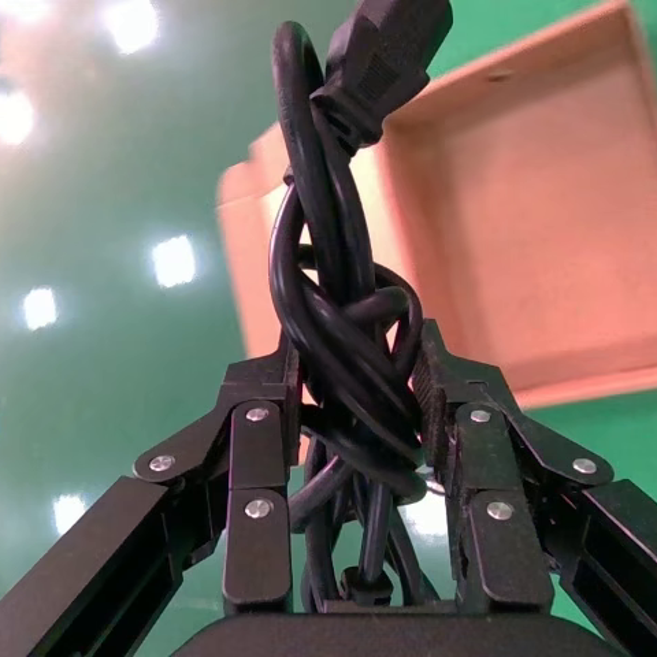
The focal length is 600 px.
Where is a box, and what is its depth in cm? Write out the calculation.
Location: (552, 218)
Edges: (487, 55), (576, 399)
Apparent size = √((576 − 487)² + (399 − 55)²) = 355 px
True size ≈ 23.3 cm
Depth = focal length × true size ÷ apparent size = 600 × 23.3 ÷ 355 = 39.4 cm
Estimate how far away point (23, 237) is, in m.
0.753
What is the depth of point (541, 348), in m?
0.419
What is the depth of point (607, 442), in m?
0.414
